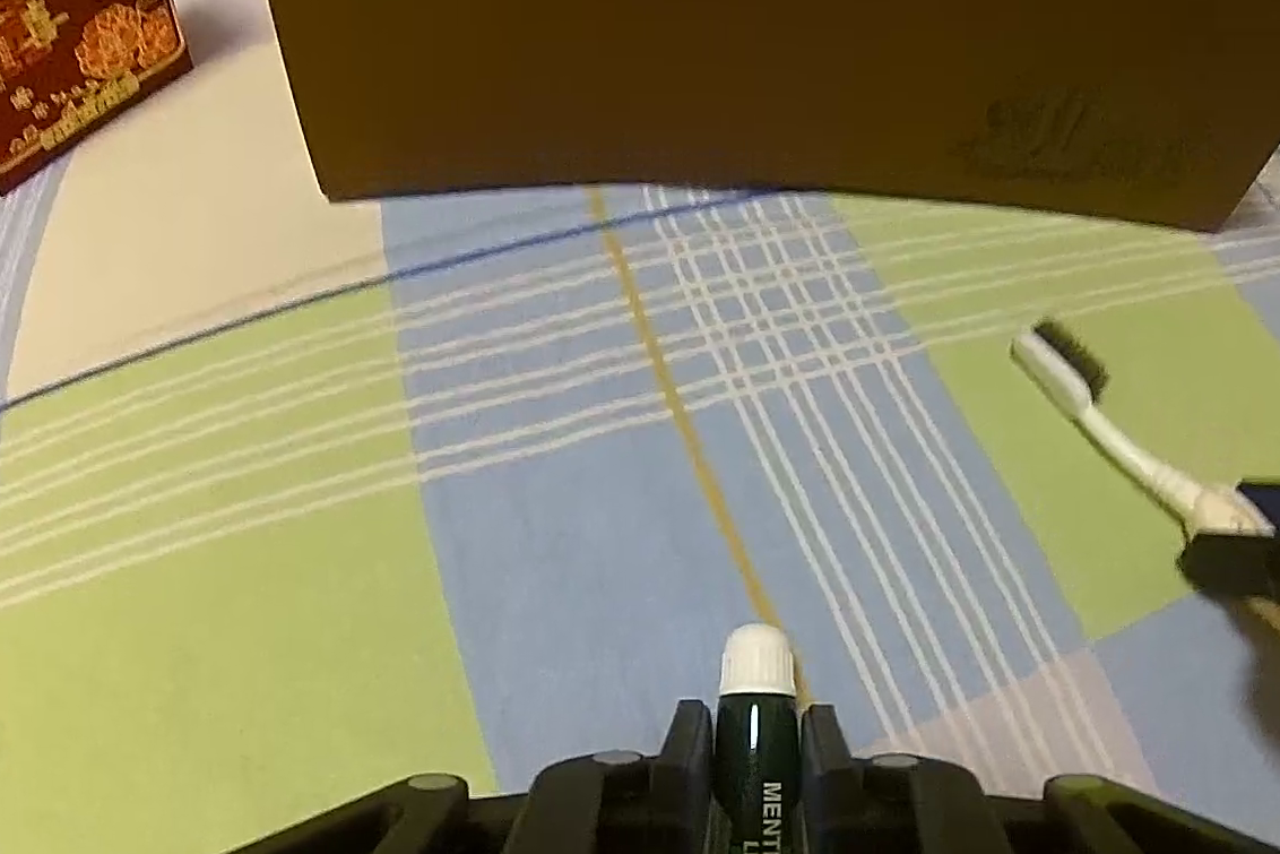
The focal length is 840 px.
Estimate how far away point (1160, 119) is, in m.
0.243
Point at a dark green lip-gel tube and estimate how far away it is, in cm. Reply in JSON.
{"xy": [753, 839], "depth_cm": 12.8}
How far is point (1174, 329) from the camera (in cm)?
26.6
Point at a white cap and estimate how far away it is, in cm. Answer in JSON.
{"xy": [759, 661], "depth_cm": 15.8}
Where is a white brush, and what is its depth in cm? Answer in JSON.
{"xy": [1054, 359], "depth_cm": 23.4}
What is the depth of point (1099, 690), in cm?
20.0
